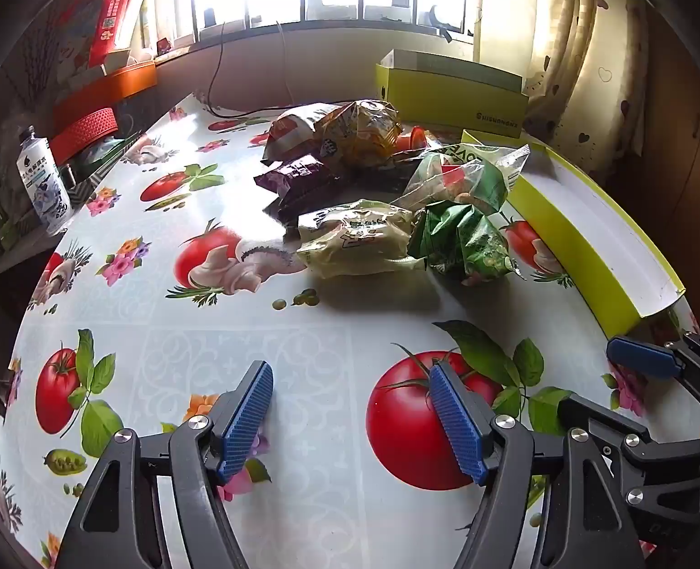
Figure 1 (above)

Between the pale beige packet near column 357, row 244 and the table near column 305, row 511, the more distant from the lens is the pale beige packet.
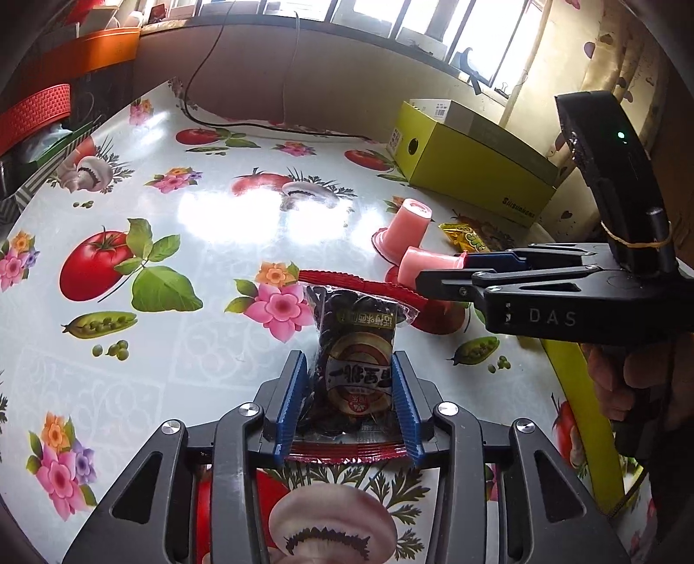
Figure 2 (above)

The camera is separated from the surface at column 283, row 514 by 80 mm.
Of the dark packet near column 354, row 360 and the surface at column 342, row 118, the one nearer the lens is the dark packet near column 354, row 360.
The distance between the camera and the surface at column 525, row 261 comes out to 151 mm.
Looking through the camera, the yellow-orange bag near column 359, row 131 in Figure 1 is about 197 mm away.
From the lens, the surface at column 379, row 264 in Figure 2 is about 198 mm away.
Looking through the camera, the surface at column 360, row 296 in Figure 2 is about 125 mm away.
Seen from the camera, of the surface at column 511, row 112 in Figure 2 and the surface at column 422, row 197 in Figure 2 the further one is the surface at column 511, row 112 in Figure 2.
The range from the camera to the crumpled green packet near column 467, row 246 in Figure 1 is 130 mm.
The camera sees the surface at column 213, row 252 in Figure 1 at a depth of 179 mm.
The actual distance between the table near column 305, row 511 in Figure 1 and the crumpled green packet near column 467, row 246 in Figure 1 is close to 140 mm.
